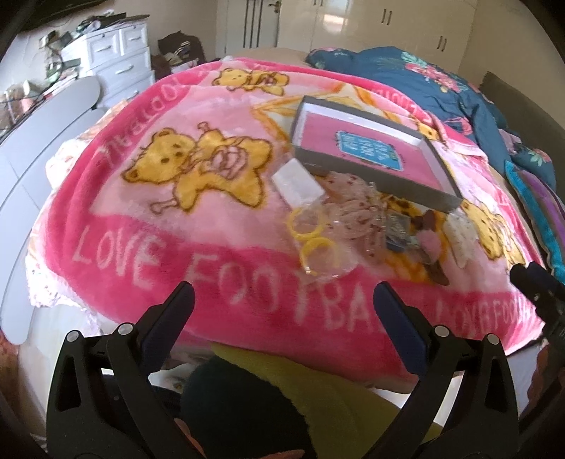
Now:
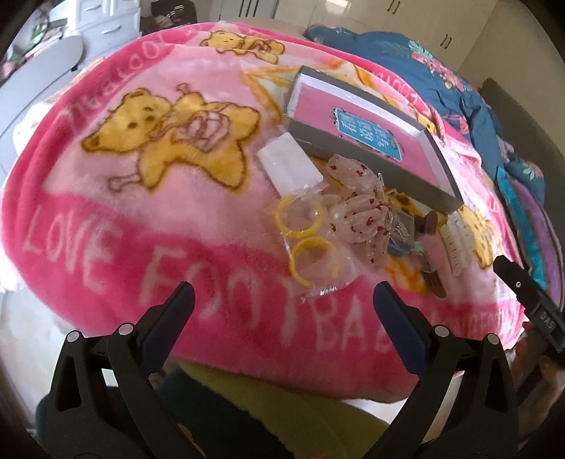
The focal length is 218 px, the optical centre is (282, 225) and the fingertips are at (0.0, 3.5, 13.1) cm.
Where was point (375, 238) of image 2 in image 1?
[372, 236]
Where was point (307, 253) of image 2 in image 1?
[313, 250]
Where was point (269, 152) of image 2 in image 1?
[281, 176]
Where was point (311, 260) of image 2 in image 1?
[318, 255]
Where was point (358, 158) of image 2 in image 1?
[354, 172]
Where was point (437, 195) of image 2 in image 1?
[439, 197]
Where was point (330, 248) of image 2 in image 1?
[332, 245]
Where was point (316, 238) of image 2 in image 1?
[320, 238]
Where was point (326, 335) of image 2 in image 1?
[334, 316]
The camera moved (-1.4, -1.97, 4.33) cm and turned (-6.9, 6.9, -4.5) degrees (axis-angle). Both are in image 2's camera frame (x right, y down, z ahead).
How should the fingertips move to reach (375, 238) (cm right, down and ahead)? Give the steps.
Match in image 1: (372, 236)
Lens distortion: small
Corrected for the turn = (372, 236) rotated by (6.9, -6.9, 4.5) degrees = (342, 216)
Disparity in x = 342 - 375 = -33 px
Pixels from centre = 342 - 282 = 60 px
Depth = (focal length * move right - pixels from centre * move ahead) / disparity = (218 * (-1.4) - 60 * 4.33) / (-33) = (-305.2 - 259.8) / (-33) = -565 / (-33) = 17.1 cm
Right of the camera: about 7.8 cm
Down from the camera: about 1.1 cm
From the fingertips = (right, down, depth) - fingertips = (7.8, 1.1, 17.1) - (0.0, 3.5, 13.1) = (7.8, -2.4, 4.0) cm
Between the fingers? no
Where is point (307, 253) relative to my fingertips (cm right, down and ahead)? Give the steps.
Match in image 1: (313, 250)
Lens distortion: small
Corrected for the turn = (313, 250) rotated by (6.9, -6.9, 4.5) degrees = (285, 225)
Disparity in y = 225 - 253 = -28 px
Pixels from centre = 225 - 225 = 0 px
Depth = (focal length * move down - pixels from centre * move ahead) / disparity = (218 * (-1.97) - 0 * 4.33) / (-28) = (-429.46 - 0) / (-28) = -429.46 / (-28) = 15.3 cm
Right of the camera = (x - centre x) * depth / focal length = (307 - 282) * 15.3 / 218 = 1.8 cm
Down from the camera = (y - centre y) * depth / focal length = (253 - 225) * 15.3 / 218 = 2.0 cm
From the fingertips = (right, down, depth) - fingertips = (1.8, 2.0, 15.3) - (0.0, 3.5, 13.1) = (1.8, -1.5, 2.2) cm
Between the fingers? no
